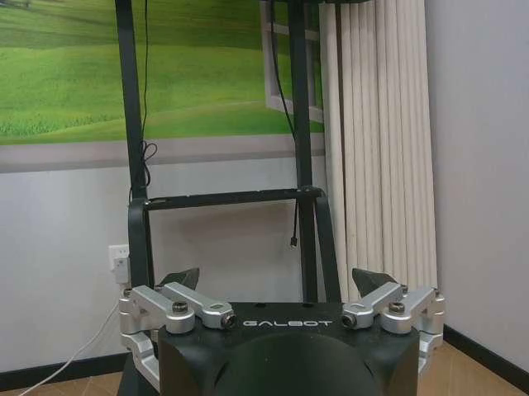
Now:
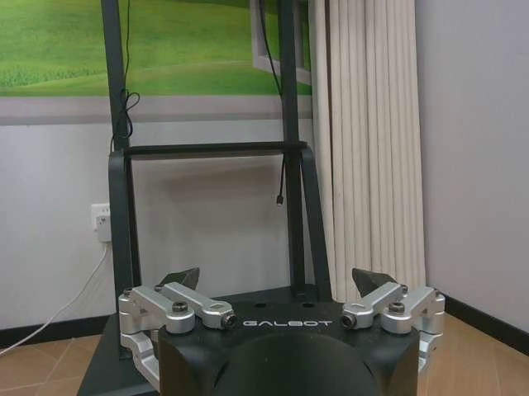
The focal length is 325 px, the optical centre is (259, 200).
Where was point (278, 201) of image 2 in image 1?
[292, 243]
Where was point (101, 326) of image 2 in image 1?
[121, 363]
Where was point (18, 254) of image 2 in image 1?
[39, 295]
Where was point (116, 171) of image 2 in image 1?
[136, 224]
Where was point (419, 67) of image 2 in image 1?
[431, 105]
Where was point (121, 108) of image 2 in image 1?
[140, 158]
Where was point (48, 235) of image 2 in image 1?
[68, 276]
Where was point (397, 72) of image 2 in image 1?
[409, 111]
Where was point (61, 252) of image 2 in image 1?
[80, 293]
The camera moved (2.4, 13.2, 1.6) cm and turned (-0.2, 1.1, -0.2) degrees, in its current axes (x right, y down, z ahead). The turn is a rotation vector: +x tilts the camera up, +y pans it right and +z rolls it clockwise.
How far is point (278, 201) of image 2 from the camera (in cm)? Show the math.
Same point in image 1: (292, 243)
Lens distortion: small
Without the rotation = (292, 243) rotated by (0.2, -1.1, 0.2) degrees = (286, 242)
Disparity in y = 242 - 201 = 41 px
Pixels from centre = 242 - 200 = 42 px
Depth = (focal length · move down - pixels from centre · move ahead) / disparity = (325 · 13.2 - 42 · 1.6) / 41 = (4290 - 67.2) / 41 = 4222.8 / 41 = 103.0 cm
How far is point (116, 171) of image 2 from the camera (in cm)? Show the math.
Same point in image 1: (136, 224)
Lens distortion: small
Without the rotation = (136, 224) rotated by (0.2, -1.1, 0.2) degrees = (129, 223)
Disparity in y = 223 - 171 = 52 px
Pixels from centre = 223 - 200 = 23 px
Depth = (focal length · move down - pixels from centre · move ahead) / disparity = (325 · 13.2 - 23 · 1.6) / 52 = (4290 - 36.8) / 52 = 4253.2 / 52 = 81.8 cm
